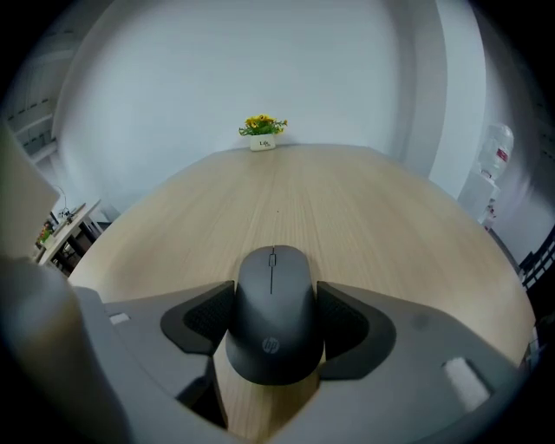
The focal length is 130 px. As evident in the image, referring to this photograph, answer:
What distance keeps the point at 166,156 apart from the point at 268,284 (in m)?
1.215

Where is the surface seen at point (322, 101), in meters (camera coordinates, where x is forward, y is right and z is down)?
(0.524, 0.230, -0.621)

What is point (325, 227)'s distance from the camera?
0.519 ft

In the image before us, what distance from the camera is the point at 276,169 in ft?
1.126

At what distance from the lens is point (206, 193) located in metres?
0.263

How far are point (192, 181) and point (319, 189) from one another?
1.171 ft

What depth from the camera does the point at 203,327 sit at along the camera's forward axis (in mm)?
52

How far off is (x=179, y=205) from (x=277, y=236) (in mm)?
227

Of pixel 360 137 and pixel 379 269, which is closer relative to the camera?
pixel 379 269

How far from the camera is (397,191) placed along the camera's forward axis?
0.737 feet

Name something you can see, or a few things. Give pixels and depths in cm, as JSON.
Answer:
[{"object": "dark grey HP computer mouse", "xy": [273, 317], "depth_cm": 7.1}]

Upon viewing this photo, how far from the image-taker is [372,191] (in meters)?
0.225

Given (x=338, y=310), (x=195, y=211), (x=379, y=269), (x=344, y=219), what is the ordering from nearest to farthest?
(x=338, y=310), (x=379, y=269), (x=344, y=219), (x=195, y=211)

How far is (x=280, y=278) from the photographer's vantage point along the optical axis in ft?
0.296

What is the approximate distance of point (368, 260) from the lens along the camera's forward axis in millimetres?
116

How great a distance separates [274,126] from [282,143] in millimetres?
177

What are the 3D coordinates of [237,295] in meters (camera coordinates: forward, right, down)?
(0.088, -0.031, 0.056)

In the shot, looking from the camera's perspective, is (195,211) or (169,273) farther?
(195,211)
